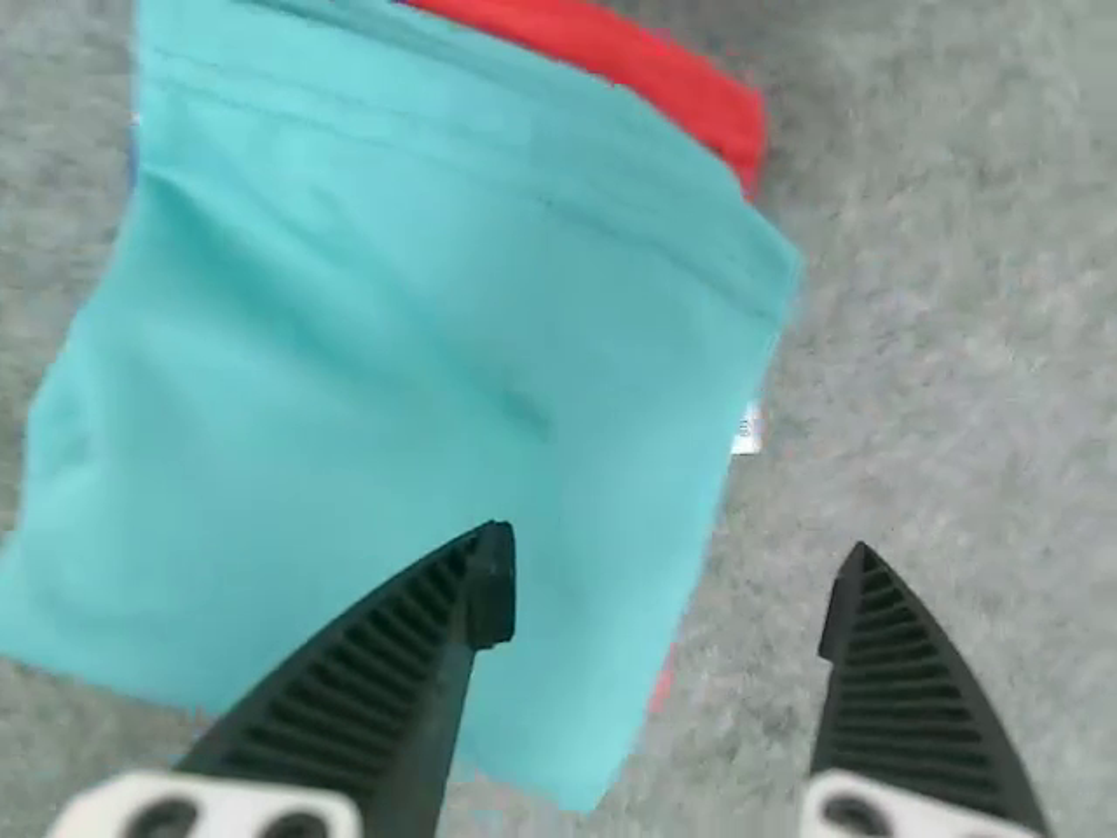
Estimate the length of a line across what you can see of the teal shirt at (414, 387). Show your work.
True size ≈ 15.4 cm
Edges: (87, 302), (725, 469)
Apparent size = √((725 − 87)² + (469 − 302)²) = 659 px
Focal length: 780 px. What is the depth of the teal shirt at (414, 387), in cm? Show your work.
Distance = focal length × true size / apparent size = 780 × 15.4 / 659 = 18.2 cm
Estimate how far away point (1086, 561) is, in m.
0.276
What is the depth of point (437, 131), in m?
0.175
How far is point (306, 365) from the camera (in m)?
0.187
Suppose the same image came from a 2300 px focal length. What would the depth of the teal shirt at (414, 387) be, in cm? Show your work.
Distance = focal length × true size / apparent size = 2300 × 15.4 / 659 = 53.7 cm
